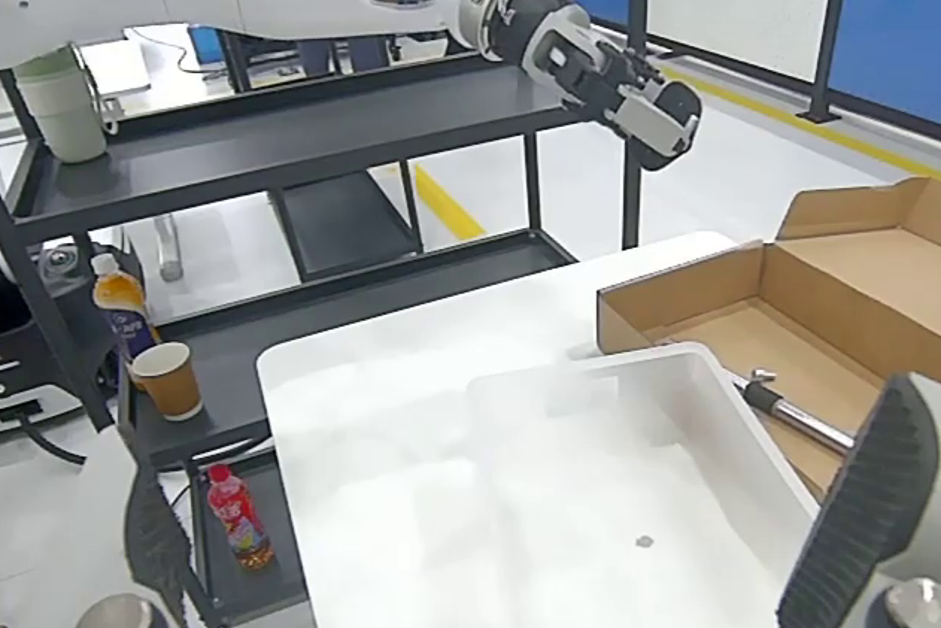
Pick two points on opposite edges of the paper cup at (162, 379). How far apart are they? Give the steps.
Physical span ≈ 11.7 cm
Opposite edges: (153, 346), (174, 419)
Apparent span = √((174 − 153)² + (419 − 346)²) = 76 px
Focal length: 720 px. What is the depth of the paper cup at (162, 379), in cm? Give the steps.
Depth = focal length × physical span / apparent span = 720 × 11.7 / 76 = 110.8 cm
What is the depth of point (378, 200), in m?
2.33
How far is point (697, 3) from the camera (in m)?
3.46
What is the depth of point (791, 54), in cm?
301.0
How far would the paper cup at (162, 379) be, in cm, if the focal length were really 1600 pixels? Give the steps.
Depth = focal length × physical span / apparent span = 1600 × 11.7 / 76 = 246.3 cm
